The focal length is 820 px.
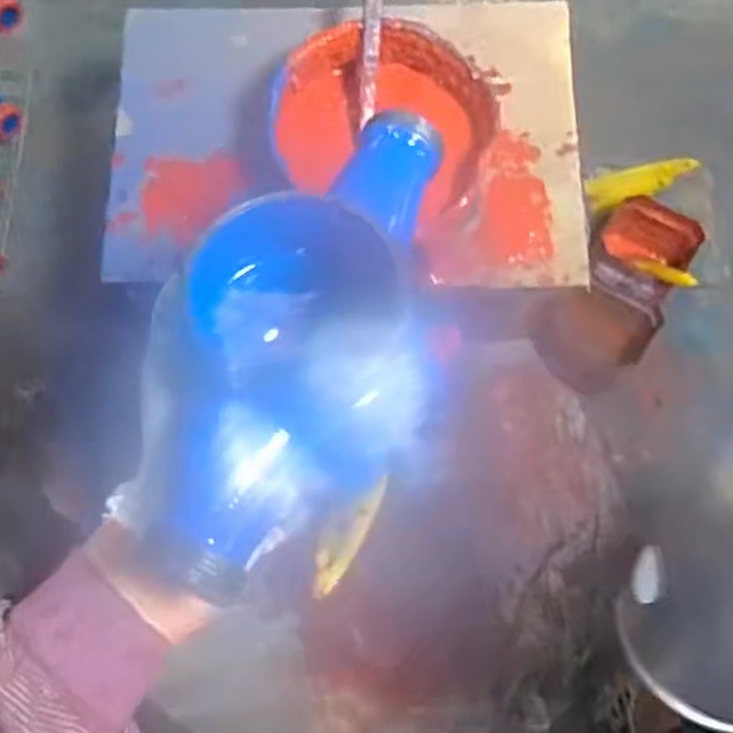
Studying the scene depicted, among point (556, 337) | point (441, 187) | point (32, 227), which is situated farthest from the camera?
point (32, 227)

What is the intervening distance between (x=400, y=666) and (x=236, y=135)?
47.9 centimetres

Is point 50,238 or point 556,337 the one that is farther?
point 50,238

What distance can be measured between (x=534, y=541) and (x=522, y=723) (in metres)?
0.145

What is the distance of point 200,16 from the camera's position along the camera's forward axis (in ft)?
2.179

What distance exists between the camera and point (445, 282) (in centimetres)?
63.6

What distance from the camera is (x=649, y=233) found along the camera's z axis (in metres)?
0.836

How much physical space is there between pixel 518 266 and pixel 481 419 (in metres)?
0.210

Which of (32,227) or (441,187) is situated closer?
(441,187)

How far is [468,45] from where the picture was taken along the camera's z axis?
667 mm

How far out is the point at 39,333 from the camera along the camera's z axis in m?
0.908

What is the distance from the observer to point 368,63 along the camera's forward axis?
0.579 metres

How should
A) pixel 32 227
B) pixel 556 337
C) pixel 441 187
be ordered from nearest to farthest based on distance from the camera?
pixel 441 187 < pixel 556 337 < pixel 32 227

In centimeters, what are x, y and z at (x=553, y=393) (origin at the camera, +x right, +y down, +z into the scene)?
(17.4, 2.1, 80.9)

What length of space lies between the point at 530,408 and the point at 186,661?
387 millimetres

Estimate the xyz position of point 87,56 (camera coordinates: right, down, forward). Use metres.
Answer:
(-0.358, -0.398, 0.990)

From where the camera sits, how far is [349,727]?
0.741 metres

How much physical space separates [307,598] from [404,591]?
0.087 metres

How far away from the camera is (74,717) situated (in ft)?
1.047

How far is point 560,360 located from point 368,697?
357 mm

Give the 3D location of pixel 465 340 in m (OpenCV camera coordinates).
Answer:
(0.094, -0.029, 0.821)

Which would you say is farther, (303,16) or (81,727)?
(303,16)

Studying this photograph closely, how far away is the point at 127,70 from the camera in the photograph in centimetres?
64.7
